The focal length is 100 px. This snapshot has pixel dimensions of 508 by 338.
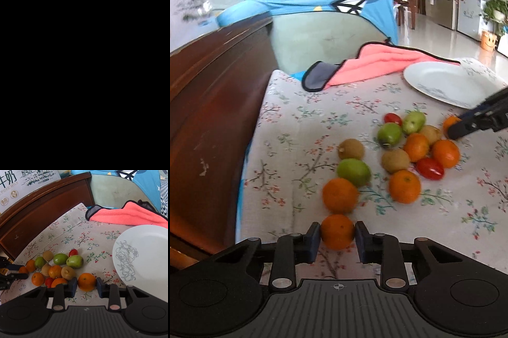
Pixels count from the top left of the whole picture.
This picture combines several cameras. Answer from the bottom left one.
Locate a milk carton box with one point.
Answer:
(10, 184)

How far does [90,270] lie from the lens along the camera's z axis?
19.2 cm

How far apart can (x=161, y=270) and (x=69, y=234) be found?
0.275 meters

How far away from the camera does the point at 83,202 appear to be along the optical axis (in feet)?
1.331

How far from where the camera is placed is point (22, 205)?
0.232m

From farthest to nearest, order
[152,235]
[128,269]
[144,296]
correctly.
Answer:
[152,235] → [128,269] → [144,296]

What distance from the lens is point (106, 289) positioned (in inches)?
3.78

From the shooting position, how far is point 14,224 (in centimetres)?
25.3

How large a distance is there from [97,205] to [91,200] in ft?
0.462

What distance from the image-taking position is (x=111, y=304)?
0.060 metres

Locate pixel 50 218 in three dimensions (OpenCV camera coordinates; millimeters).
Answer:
(-130, -137, 334)

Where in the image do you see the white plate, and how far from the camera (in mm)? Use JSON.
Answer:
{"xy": [154, 260], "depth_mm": 156}

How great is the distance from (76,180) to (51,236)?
0.840 ft

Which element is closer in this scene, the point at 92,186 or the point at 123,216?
the point at 123,216

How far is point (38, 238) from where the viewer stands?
1.024 feet

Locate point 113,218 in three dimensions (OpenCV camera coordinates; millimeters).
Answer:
(92, -112, 278)

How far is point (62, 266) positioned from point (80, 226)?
0.172m

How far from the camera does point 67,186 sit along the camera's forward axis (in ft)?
1.033

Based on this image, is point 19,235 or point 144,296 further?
point 19,235
